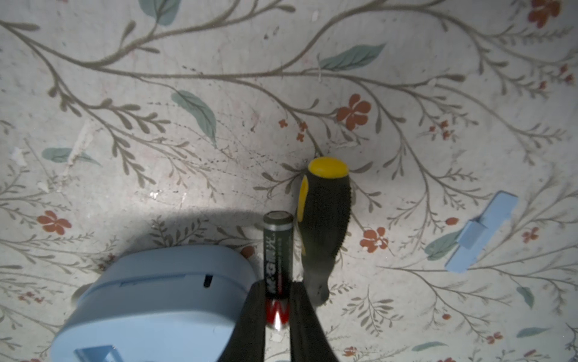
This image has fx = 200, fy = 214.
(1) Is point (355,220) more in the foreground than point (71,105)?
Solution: Nope
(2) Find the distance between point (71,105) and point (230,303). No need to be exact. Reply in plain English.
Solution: Straight line: 11 cm.
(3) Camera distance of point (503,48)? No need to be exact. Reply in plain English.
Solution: It's roughly 10 cm from the lens.
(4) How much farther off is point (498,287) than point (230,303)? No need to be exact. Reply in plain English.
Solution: Close to 6 cm.
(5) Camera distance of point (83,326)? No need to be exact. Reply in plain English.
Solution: It's roughly 8 cm from the lens.
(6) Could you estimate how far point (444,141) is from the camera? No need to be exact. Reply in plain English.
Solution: I'd estimate 11 cm.
